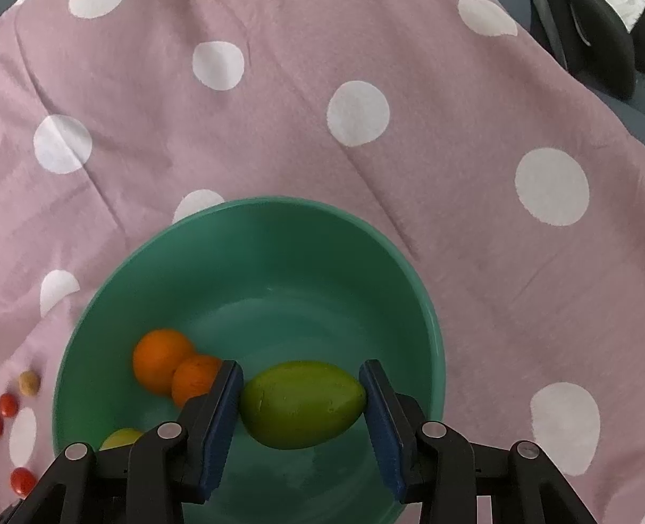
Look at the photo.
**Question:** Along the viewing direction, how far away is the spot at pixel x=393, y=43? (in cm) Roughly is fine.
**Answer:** I'd estimate 27 centimeters.

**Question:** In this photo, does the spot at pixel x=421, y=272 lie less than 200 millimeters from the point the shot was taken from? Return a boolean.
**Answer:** False

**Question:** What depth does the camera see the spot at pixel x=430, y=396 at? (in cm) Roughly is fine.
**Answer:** It's roughly 10 centimeters from the lens.

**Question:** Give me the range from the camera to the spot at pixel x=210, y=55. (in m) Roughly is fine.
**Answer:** That's 0.31 meters.

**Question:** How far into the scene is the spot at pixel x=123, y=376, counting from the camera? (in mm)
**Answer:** Maybe 183 millimeters.

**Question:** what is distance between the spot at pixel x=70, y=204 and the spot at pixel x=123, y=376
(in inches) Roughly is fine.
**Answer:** 9 inches or so.

